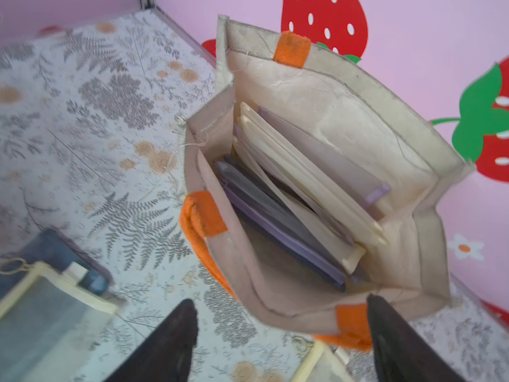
Q1. Are my fingertips within 21 centimeters of the tiny white tag at (75, 272)? Return a boolean.
A1. false

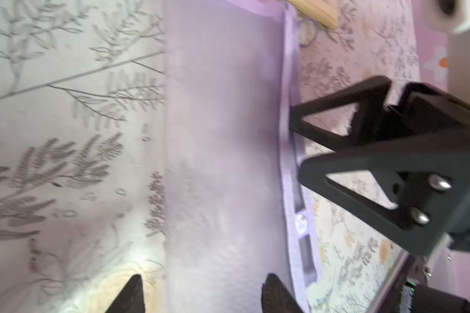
Q2. Are my fingertips within 10 centimeters of the lilac pouch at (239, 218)? Return a boolean.
A2. true

